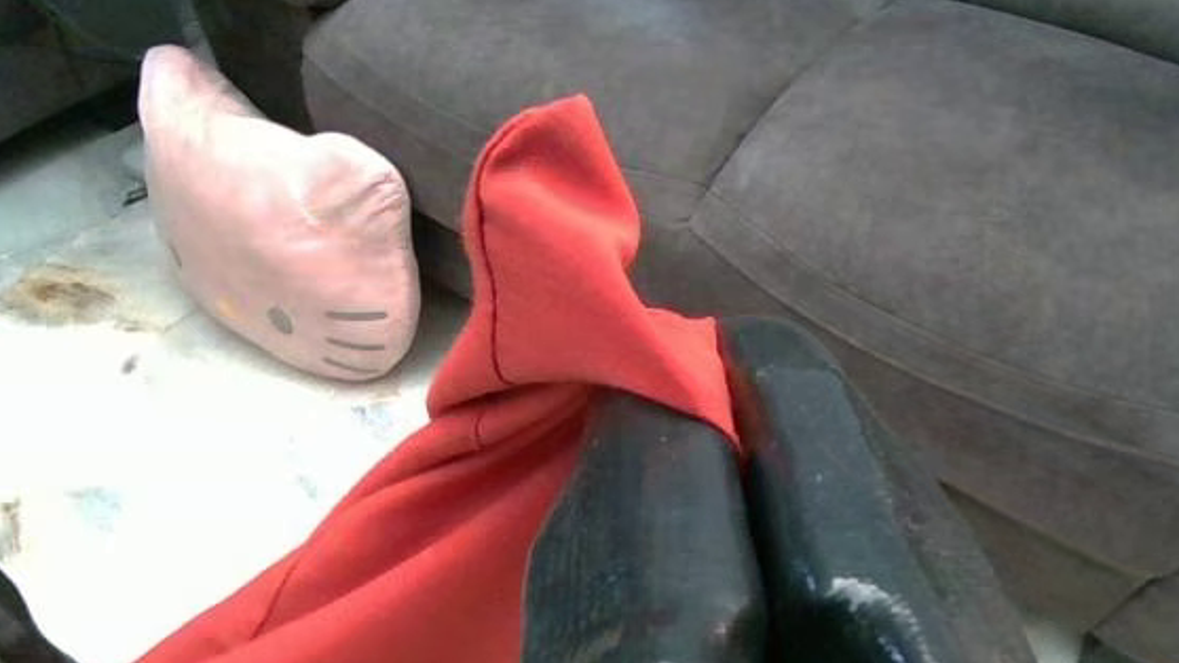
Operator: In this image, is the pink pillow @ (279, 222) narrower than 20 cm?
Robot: No.
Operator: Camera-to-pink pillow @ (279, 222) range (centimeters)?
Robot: 96.9 cm.
